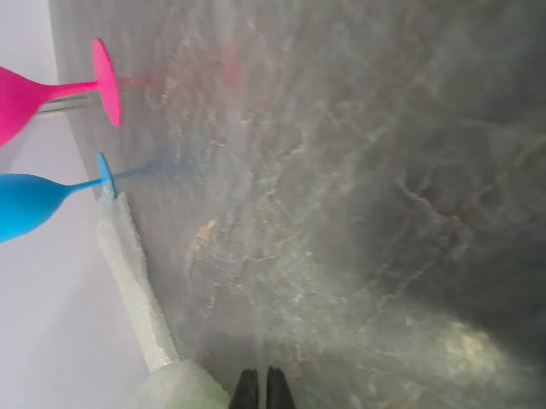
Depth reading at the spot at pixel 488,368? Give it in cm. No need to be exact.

8 centimetres.

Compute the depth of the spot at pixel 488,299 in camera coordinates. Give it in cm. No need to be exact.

8 centimetres.

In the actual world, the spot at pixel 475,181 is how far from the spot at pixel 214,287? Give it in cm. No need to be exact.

18 centimetres.

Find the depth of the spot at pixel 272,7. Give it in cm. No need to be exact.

10 centimetres.

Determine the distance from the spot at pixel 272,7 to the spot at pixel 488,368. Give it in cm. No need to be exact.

11 centimetres.

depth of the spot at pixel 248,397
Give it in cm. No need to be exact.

8 centimetres.

